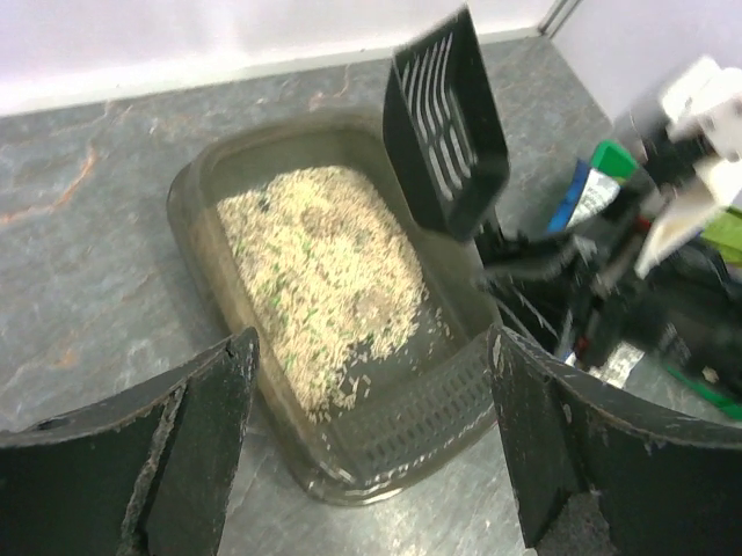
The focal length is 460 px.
How far am I from the black slotted scoop, measured at the fingertips?
about 18.9 cm
